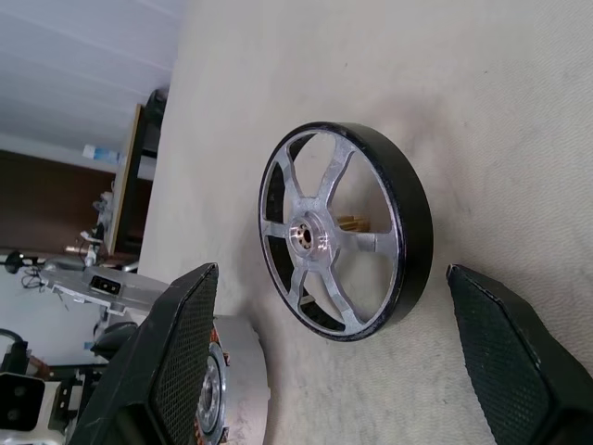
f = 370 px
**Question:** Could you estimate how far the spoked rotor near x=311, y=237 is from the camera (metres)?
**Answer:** 0.126 m

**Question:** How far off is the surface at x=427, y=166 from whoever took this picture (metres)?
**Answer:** 0.127 m

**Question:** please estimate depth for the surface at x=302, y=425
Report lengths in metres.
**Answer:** 0.167 m

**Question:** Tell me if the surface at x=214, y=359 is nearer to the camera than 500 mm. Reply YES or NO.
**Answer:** YES

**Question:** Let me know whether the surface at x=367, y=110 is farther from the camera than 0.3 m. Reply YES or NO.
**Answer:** NO

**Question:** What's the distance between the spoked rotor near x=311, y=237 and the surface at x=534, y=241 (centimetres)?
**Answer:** 6.4 cm

